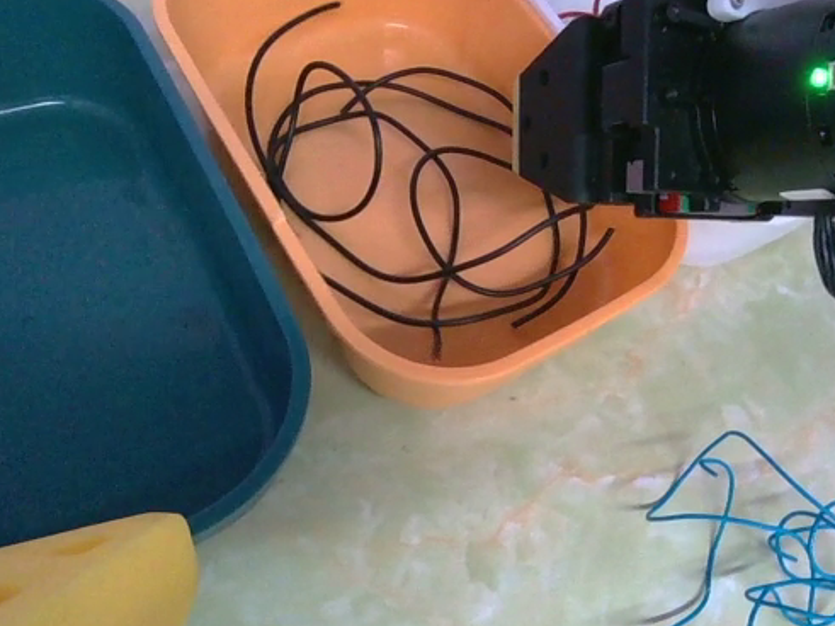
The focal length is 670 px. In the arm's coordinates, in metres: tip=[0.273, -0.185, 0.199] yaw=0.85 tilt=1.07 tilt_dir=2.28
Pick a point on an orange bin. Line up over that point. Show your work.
Orange bin: at (485, 378)
Spot straight below the gripper: (402, 624)
Error right in the picture ≈ 0.016 m
Error up in the picture ≈ 0.075 m
Picture right, in the arm's axes = (cos(yaw), sin(yaw)) = (cos(0.85), sin(0.85)) = (0.660, 0.751)
Picture up, in the arm's axes = (-sin(yaw), cos(yaw)) = (-0.751, 0.660)
Move = error right · picture right + error up · picture up = 0.016 · (0.660, 0.751) + 0.075 · (-0.751, 0.660) = (-0.046, 0.062) m
Goal = tip + move = (0.273, -0.185) + (-0.046, 0.062) = (0.227, -0.123) m
Distance to move = √((-0.046)² + 0.062²) = 0.077 m
Lined up before the move (within 0.02 m)? 0.077 ≥ 0.02, so no
